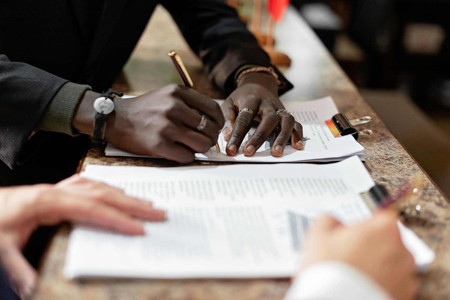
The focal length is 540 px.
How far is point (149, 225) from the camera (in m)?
0.453
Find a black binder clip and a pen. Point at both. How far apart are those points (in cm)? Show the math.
Black binder clip: at (348, 126), depth ≈ 61.7 cm
Pen: at (184, 75), depth ≈ 58.3 cm
Difference in the image plane ≈ 19.1 cm
Depth difference = 61.7 - 58.3 = 3.4 cm
Distance = √(difference in the image plane² + depth difference²) = √(19.1² + 3.4²) = 19.4 cm
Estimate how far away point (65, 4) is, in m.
0.677
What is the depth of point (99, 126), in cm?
55.1
